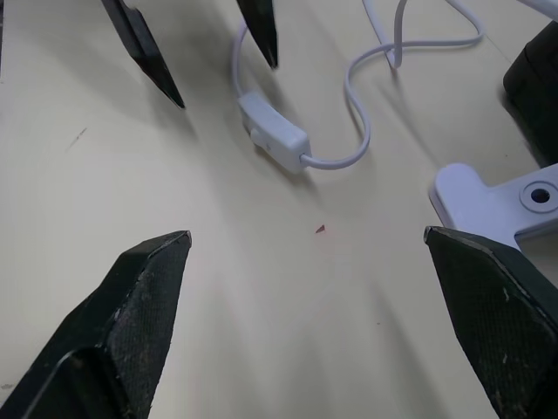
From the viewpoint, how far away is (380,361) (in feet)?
0.535

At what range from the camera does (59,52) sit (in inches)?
9.30

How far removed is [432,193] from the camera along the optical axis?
0.685 feet

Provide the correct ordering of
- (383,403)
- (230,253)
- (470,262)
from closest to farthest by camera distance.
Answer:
(470,262), (383,403), (230,253)

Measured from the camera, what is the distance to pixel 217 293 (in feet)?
0.560

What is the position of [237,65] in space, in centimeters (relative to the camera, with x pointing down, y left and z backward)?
(-10.6, 2.7, -25.1)

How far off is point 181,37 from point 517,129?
0.258m

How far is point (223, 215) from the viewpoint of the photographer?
0.193 metres

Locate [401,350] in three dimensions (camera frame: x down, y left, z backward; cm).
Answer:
(6.9, -6.2, -16.6)

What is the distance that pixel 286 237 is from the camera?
0.191 metres

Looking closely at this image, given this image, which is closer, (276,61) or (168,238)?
(168,238)

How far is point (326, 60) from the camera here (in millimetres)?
267

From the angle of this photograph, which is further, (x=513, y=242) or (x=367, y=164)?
(x=367, y=164)

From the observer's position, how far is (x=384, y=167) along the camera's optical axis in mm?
222

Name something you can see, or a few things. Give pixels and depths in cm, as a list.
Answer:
- switch (272, 133): 19.3 cm

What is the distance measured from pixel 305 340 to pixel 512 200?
13.6 centimetres

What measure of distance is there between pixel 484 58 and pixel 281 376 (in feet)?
0.985

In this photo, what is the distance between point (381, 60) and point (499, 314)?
10.00 inches
